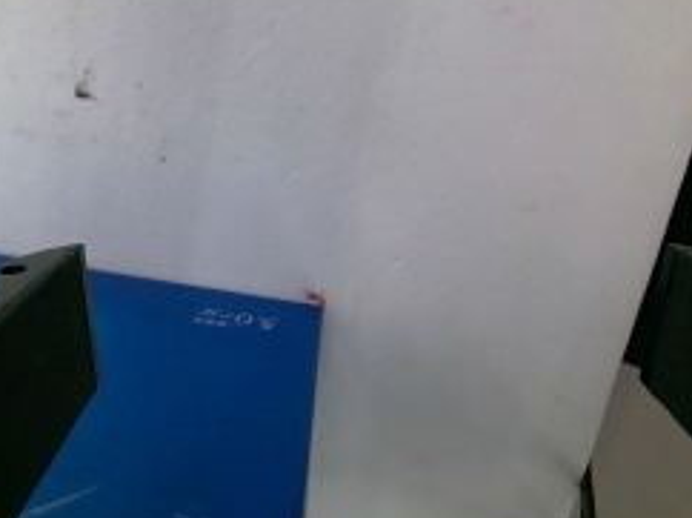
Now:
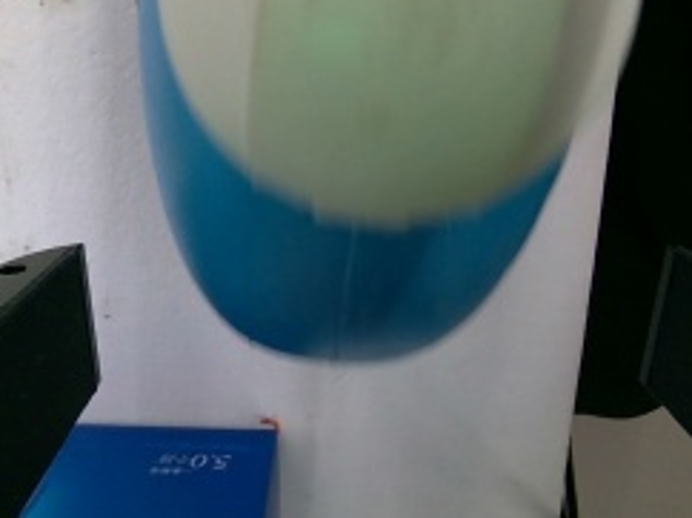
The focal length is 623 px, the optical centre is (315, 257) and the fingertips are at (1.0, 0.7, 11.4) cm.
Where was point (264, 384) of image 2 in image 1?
[315, 256]
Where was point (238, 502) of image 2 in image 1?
[285, 378]
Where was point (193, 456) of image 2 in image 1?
[238, 314]
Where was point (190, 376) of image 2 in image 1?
[240, 236]
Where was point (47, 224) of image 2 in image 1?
[113, 47]
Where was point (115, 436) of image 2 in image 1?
[159, 287]
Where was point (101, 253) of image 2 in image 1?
[165, 88]
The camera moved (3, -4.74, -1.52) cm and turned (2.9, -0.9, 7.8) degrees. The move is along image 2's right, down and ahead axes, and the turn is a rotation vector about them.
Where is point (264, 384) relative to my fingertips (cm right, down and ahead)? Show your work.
Same point in image 1: (315, 256)
Lens distortion: small
With the camera's turn undone = (315, 256) rotated by (-2.9, 0.9, -7.8) degrees = (327, 287)
Shift in y = 287 - 384 = -97 px
Pixels from centre = 287 - 257 = 30 px
Depth = (focal length × move down - pixels from centre × move ahead) / shift = (623 × (-4.74) - 30 × (-1.52)) / (-97) = (-2953.02 - (-45.6)) / (-97) = -2907.42 / (-97) = 30.0 cm
Right of the camera = (x - centre x) × depth / focal length = (264 - 315) × 30.0 / 623 = -2.5 cm
Down from the camera = (y - centre y) × depth / focal length = (384 - 257) × 30.0 / 623 = 6.1 cm
Offset = (right, down, depth) - fingertips = (-2.5, 6.1, 30.0) - (1.0, 0.7, 11.4) = (-3.5, 5.4, 18.6) cm
Is that point where the fingertips would close? no
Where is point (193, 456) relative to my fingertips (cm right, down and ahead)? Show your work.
Same point in image 1: (238, 314)
Lens distortion: small
With the camera's turn undone = (238, 314) rotated by (-2.9, 0.9, -7.8) degrees = (258, 355)
Shift in y = 355 - 456 = -101 px
Pixels from centre = 355 - 257 = 98 px
Depth = (focal length × move down - pixels from centre × move ahead) / shift = (623 × (-4.74) - 98 × (-1.52)) / (-101) = (-2953.02 - (-148.96)) / (-101) = -2804.06 / (-101) = 27.8 cm
Right of the camera = (x - centre x) × depth / focal length = (193 - 315) × 27.8 / 623 = -5.4 cm
Down from the camera = (y - centre y) × depth / focal length = (456 - 257) × 27.8 / 623 = 8.9 cm
Offset = (right, down, depth) - fingertips = (-5.4, 8.9, 27.8) - (1.0, 0.7, 11.4) = (-6.4, 8.2, 16.4) cm
Is that point where the fingertips would close? no
